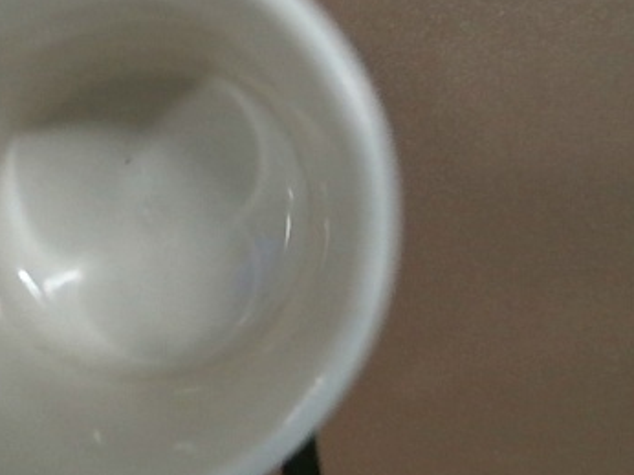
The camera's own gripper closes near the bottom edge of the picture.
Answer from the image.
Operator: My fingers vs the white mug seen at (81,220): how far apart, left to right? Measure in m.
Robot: left by 0.034
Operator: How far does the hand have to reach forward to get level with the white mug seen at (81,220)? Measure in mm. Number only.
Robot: 23
